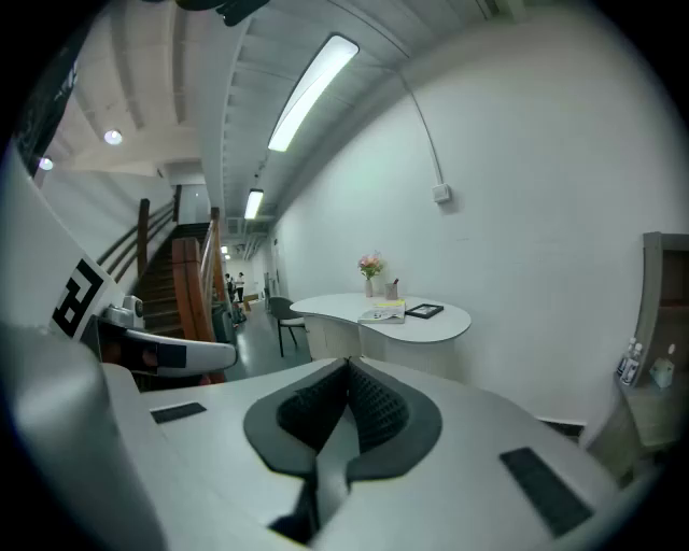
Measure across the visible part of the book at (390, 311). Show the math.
True size ≈ 17.7 cm
Edges: (366, 311), (404, 311)
Apparent size = 404 - 366 = 38 px
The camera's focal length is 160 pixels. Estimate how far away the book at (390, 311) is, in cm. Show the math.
Distance = focal length · true size / apparent size = 160 · 17.7 / 38 = 74.5 cm
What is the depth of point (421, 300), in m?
0.924
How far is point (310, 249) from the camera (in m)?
2.205
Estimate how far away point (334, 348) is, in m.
1.080
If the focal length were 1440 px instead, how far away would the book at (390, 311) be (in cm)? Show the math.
Distance = focal length · true size / apparent size = 1440 · 17.7 / 38 = 670.7 cm
